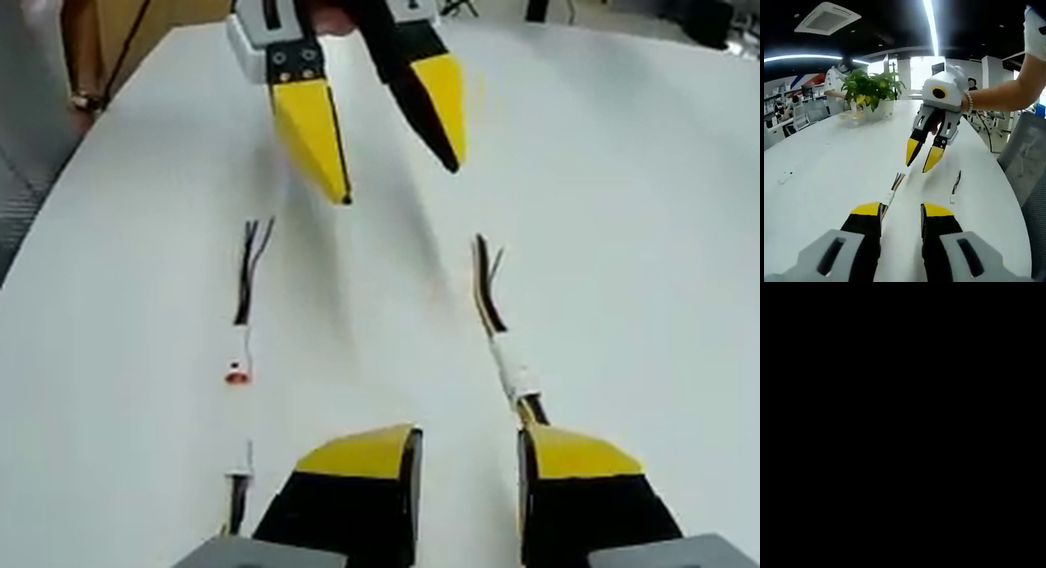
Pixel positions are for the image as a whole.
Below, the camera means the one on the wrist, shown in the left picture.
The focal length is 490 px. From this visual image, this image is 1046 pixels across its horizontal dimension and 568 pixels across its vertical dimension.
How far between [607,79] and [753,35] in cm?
464.7

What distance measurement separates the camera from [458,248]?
0.815 ft

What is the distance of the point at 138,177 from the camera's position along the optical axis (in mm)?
287

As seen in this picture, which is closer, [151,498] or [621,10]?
[151,498]

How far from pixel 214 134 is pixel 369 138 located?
0.114 m

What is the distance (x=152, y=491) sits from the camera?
0.154 metres

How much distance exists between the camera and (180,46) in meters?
0.465

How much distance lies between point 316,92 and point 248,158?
15.2cm

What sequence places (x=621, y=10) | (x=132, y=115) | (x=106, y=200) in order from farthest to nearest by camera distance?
(x=621, y=10) > (x=132, y=115) > (x=106, y=200)

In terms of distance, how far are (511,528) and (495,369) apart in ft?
0.228

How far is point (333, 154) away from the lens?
0.544 ft

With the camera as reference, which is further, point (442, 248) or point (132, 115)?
point (132, 115)

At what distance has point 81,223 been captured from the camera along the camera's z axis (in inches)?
10.01

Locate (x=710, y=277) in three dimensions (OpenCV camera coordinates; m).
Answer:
(0.188, 0.002, 0.232)

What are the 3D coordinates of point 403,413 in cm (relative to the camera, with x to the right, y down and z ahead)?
(0.8, 5.0, 18.3)

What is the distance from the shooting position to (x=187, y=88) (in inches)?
15.13

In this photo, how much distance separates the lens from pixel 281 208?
0.877 ft
